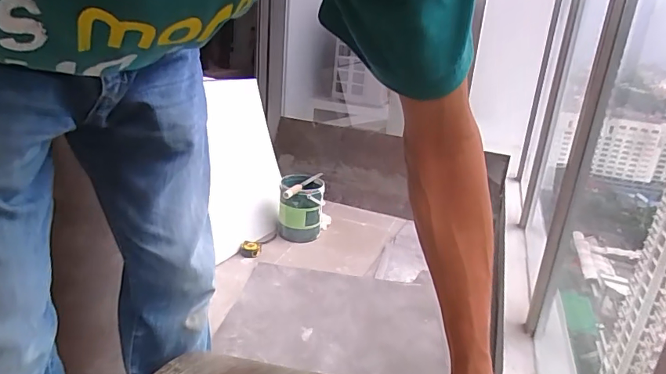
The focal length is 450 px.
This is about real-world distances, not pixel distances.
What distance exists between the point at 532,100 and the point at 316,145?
0.996m

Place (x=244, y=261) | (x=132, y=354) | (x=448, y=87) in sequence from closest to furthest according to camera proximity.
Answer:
(x=448, y=87) < (x=132, y=354) < (x=244, y=261)

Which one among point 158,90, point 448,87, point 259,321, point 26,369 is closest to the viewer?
point 448,87

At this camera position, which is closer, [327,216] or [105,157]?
[105,157]

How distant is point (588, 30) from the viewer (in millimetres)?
1343

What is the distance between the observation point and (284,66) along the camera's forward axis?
2.151 meters

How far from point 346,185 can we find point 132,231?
1488 mm

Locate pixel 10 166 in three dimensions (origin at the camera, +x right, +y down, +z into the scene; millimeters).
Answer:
(-302, -19, 423)

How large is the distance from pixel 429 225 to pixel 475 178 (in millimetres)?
58

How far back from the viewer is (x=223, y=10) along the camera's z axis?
0.291m

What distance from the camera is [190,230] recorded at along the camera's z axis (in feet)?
1.953

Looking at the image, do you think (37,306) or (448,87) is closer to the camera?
(448,87)

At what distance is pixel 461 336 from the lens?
418 mm

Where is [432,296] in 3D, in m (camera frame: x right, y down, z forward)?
(0.301, 0.335, 1.375)

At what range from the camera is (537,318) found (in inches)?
40.75

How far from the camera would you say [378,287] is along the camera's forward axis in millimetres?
1401

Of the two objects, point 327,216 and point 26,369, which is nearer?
point 26,369

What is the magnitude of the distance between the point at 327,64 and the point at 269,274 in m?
1.354

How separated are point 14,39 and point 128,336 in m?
0.495

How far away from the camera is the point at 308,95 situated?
2413mm

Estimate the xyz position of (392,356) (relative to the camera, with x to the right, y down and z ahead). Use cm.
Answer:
(14.7, 41.5, 110.8)

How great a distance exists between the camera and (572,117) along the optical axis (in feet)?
4.610

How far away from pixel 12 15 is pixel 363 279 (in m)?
1.294
